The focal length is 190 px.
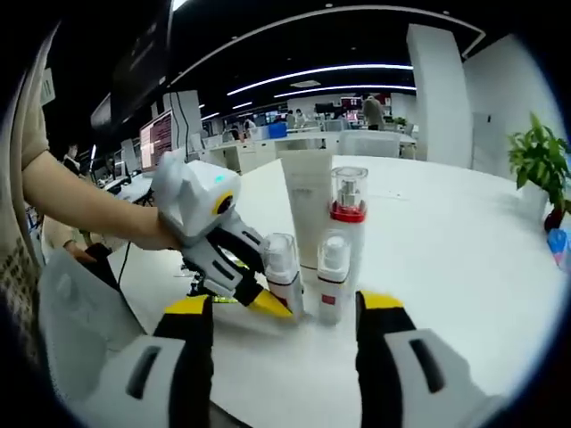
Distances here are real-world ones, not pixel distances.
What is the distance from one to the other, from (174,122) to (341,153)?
1041 millimetres

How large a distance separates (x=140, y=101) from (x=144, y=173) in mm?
383

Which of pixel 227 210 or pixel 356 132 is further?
pixel 356 132

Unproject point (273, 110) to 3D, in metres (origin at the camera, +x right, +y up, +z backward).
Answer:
(-0.305, 3.087, -5.002)

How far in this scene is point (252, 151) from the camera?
113.41 inches

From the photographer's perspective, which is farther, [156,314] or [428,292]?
[156,314]

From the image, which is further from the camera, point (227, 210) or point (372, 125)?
point (372, 125)

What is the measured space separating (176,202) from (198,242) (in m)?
0.050

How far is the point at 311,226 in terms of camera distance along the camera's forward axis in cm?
21.9

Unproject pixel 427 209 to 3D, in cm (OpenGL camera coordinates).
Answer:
(37.6, 0.9, -38.3)

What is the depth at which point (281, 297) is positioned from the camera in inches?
6.92

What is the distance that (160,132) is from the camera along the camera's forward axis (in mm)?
552

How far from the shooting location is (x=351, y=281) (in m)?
0.212

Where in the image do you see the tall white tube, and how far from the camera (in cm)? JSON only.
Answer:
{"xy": [308, 209], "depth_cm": 21.3}

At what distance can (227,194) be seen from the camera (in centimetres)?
16.0

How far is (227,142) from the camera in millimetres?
3473

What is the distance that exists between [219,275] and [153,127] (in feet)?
2.451

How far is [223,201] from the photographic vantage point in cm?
16.0
